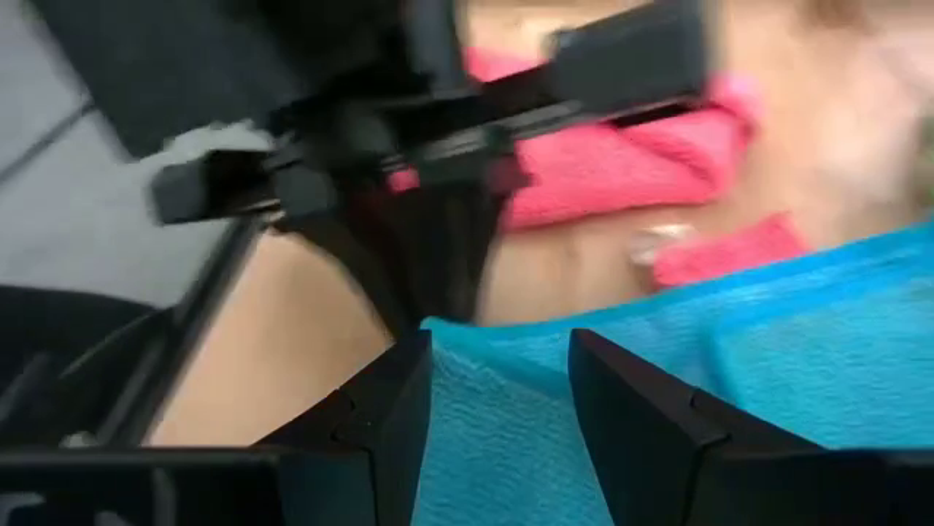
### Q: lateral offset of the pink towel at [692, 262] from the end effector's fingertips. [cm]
right by 8

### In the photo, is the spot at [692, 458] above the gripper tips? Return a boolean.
false

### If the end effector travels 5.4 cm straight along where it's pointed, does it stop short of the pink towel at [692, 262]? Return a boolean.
true

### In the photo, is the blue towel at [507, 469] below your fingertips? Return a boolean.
true

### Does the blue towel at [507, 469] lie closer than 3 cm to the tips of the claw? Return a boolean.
false

